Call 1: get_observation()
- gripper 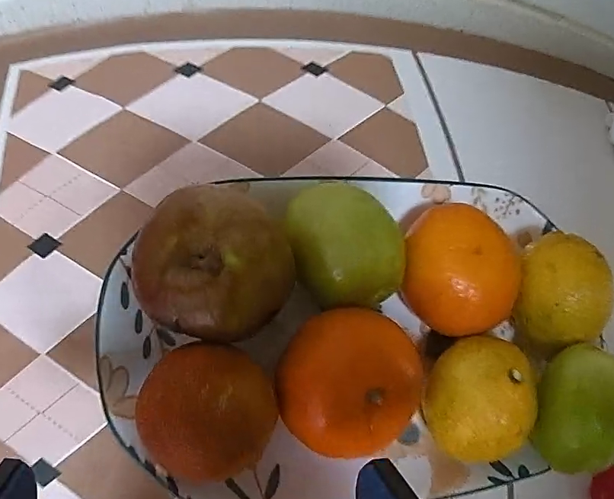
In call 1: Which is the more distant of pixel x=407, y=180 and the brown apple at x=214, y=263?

Pixel x=407, y=180

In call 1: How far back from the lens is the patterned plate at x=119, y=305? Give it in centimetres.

19.5 cm

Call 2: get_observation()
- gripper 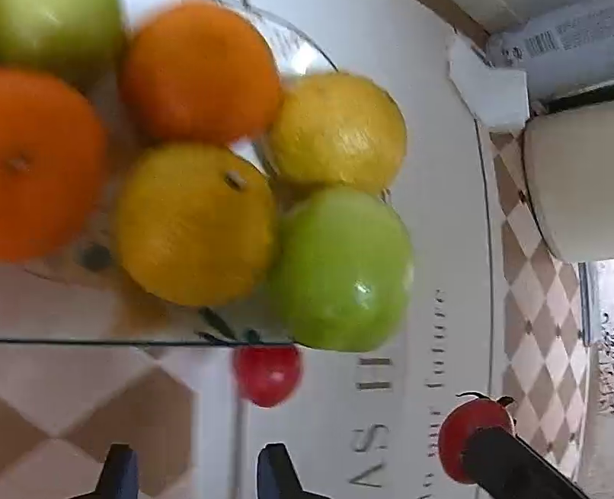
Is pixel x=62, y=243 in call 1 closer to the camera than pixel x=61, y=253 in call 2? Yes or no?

No

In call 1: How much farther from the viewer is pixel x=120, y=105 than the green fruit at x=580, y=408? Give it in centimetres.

8.8 cm

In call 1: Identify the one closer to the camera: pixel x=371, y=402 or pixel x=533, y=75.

Pixel x=371, y=402

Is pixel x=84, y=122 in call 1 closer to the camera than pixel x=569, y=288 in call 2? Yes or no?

Yes

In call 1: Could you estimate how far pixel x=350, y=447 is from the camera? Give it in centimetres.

17.1 cm

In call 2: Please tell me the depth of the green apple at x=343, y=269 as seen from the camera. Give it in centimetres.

16.7 cm

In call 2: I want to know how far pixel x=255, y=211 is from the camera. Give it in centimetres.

16.0 cm

